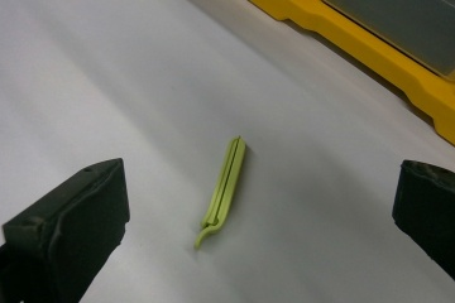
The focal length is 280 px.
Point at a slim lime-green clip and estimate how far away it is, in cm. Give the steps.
Location: (223, 188)
Edge pixels: (213, 191), (232, 198)
Size in pixels = sqrt((232 - 213)**2 + (198 - 191)**2) = 20 px
Actual size ~ 1.1 cm
Depth = focal length * actual size / size in pixels = 280 * 1.1 / 20 = 15.4 cm
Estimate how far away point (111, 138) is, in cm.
17.3
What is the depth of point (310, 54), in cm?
20.8
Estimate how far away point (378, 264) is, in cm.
14.8
